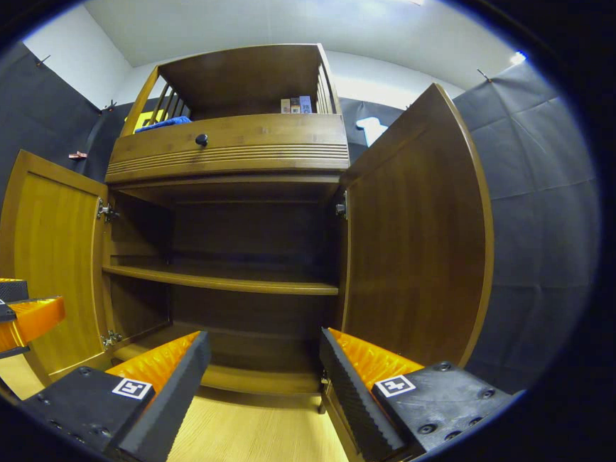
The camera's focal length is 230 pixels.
(1) What's the camera depth reading for the surface at x=166, y=70? A rough figure will do. Spell it out.
Solution: Fifty centimetres.
(2) What distance separates the surface at x=231, y=138 from the camera? A rough figure will do. Spell it out.
Solution: Forty centimetres.
(3) Depth of the surface at x=263, y=309 from the viewer? A rough figure will do. Spell it out.
Solution: Seventy-one centimetres.
(4) Compared to the surface at x=380, y=315, how much farther from the lens is the surface at x=116, y=197? A rough figure will do. Spell it out.
Solution: Seventeen centimetres.
